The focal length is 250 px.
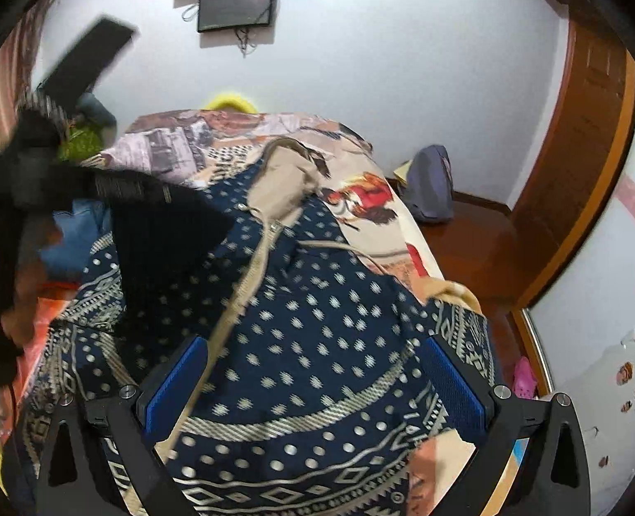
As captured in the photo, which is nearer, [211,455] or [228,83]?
[211,455]

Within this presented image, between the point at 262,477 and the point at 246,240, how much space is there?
0.245 metres

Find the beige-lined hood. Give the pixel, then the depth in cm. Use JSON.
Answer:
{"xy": [283, 187], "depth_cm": 36.8}

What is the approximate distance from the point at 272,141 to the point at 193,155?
8.51 inches

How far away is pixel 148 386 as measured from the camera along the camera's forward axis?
0.209 feet

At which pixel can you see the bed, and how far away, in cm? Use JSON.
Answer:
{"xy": [362, 191], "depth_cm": 49.9}

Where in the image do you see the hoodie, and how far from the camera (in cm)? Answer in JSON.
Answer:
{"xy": [312, 324], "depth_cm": 25.6}

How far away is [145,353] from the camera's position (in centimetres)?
18.4

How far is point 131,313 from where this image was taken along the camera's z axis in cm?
21.6

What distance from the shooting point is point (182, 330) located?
216mm

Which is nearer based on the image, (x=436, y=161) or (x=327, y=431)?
(x=327, y=431)

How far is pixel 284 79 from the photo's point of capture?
3.493 feet

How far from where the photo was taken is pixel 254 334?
231mm

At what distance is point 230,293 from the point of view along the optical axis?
25.7 cm

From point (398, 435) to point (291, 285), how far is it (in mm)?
189

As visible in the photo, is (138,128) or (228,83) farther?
(228,83)

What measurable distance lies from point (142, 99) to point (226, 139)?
3.576 feet

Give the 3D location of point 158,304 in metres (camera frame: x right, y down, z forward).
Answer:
(-0.167, 0.048, 0.230)

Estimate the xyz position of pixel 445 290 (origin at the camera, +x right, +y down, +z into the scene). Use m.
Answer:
(0.166, 0.041, 0.303)

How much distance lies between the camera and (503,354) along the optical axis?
0.751 m
